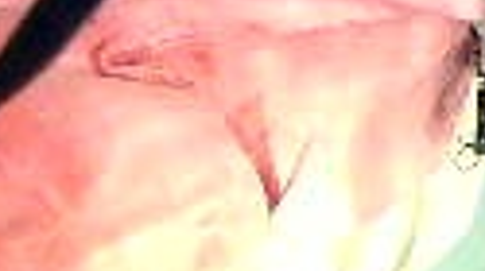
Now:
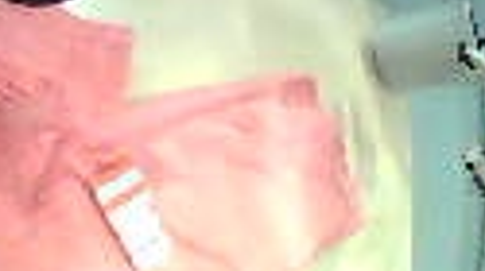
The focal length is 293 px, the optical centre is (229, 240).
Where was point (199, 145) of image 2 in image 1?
[331, 23]
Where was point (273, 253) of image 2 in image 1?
[381, 175]
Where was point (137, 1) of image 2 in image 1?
out of view
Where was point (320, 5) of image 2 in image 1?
out of view
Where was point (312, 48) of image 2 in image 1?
out of view
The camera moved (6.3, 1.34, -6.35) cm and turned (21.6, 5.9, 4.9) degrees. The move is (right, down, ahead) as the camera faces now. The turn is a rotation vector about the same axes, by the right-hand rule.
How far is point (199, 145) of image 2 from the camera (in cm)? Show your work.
Match in image 1: (331, 23)
Lens distortion: too large to triangulate
Estimated depth ≈ 25.8 cm
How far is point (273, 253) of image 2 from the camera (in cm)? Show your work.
Match in image 1: (381, 175)
Lens distortion: too large to triangulate
Estimated depth ≈ 33.8 cm
